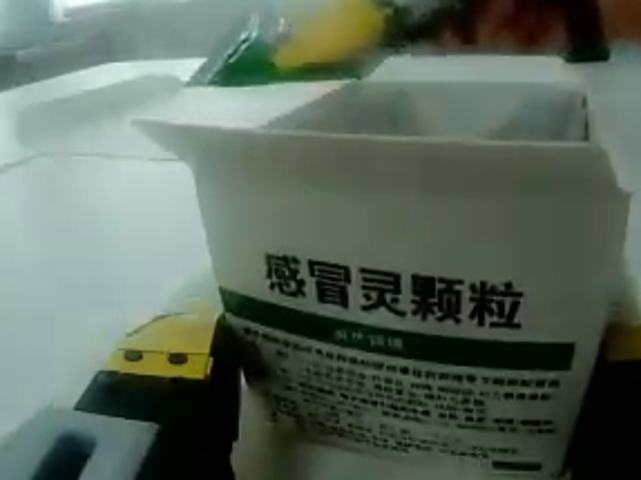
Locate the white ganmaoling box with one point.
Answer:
[409, 277]

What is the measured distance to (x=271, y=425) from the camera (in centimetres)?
12.9

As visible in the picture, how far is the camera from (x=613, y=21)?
25.0 centimetres

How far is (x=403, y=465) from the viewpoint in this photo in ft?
0.375

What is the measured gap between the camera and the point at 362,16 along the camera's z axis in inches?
9.46

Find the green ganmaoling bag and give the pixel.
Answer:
(257,54)

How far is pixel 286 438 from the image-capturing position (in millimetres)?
127

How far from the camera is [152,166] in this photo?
0.373m

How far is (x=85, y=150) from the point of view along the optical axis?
0.419m

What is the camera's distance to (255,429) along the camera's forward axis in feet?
0.423
